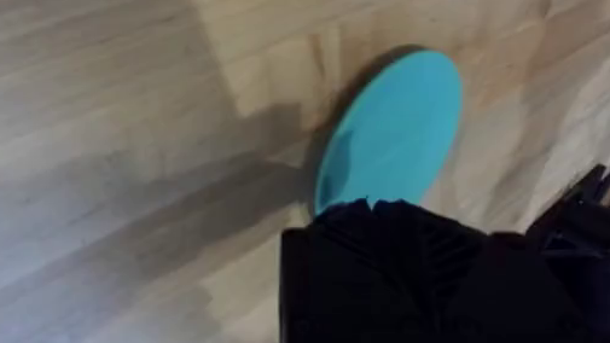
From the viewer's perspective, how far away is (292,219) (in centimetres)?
21.9

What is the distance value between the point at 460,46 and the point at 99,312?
0.226 metres

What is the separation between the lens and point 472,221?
41.2cm

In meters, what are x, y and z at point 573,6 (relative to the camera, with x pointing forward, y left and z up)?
(0.336, -0.193, 0.119)

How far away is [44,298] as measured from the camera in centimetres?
14.2

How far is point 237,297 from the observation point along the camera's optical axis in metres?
0.218

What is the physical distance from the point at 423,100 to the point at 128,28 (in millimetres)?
163

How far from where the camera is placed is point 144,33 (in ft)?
0.419

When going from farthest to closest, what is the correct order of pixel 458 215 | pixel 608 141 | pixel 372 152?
1. pixel 608 141
2. pixel 458 215
3. pixel 372 152

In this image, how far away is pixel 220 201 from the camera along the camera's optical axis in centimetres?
17.9

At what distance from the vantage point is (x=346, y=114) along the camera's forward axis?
200 mm

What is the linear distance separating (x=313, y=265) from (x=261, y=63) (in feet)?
0.248

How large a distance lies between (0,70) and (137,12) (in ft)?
0.129

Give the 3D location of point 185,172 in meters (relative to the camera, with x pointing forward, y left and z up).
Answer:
(0.160, 0.044, 0.000)

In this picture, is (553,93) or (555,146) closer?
(553,93)

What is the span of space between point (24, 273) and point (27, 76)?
0.064 m

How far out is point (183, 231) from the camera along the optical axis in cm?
17.2

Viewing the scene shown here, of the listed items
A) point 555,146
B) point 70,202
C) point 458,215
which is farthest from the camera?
point 555,146

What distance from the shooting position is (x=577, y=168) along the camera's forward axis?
588 mm

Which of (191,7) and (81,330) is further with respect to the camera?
(81,330)

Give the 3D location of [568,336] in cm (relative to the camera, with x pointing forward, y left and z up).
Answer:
(11.7, -6.7, -4.2)

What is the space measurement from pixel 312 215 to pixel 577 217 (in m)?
0.501

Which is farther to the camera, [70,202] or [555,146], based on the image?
[555,146]
